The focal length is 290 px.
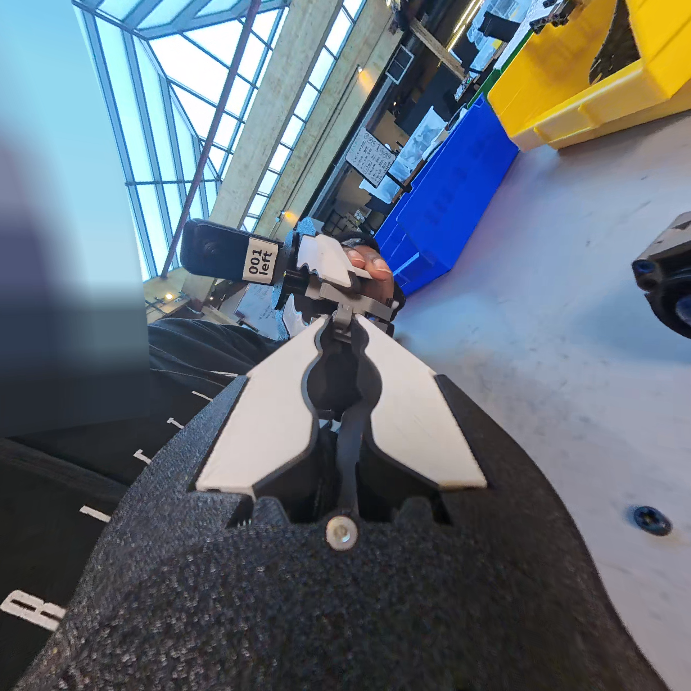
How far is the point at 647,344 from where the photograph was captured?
4.98 inches

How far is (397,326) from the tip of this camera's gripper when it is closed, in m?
0.316

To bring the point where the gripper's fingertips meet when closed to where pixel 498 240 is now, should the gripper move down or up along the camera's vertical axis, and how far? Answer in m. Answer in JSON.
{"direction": "up", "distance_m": 0.103}

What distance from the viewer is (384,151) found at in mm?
2042

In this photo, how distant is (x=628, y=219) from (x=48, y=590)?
1.329 feet

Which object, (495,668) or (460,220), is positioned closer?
(495,668)

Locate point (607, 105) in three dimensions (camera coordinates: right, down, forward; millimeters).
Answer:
(186, -170, 206)

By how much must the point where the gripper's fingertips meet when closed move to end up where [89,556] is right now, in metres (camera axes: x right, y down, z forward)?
(-0.159, 0.145, 0.027)

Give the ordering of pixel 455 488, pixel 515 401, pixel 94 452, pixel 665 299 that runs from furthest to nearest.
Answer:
pixel 94 452, pixel 515 401, pixel 665 299, pixel 455 488

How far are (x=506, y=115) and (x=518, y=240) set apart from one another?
174 millimetres

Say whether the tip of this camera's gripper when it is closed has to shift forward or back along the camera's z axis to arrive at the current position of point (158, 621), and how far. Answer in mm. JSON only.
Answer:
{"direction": "back", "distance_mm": 111}

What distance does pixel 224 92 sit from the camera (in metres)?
4.101

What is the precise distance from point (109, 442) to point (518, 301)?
1.114 feet

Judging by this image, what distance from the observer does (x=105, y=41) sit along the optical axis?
3.926 metres

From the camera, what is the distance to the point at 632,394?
0.120 meters

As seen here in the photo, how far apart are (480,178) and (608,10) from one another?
17.8 cm

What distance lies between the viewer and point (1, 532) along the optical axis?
0.169m

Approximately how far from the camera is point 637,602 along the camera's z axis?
8.6 cm

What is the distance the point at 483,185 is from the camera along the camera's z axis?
0.434 m

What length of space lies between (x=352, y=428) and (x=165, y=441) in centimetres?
19.9

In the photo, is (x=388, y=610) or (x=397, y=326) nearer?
(x=388, y=610)

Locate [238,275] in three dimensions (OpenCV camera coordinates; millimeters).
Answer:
(-99, -64, 268)

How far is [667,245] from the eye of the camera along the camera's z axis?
9.3cm

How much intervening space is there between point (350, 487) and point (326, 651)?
0.249 meters

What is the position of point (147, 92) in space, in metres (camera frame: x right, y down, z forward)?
(-3.120, -3.987, 4.565)

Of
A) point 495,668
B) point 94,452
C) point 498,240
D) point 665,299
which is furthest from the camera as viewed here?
point 498,240

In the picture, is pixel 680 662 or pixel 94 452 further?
pixel 94 452
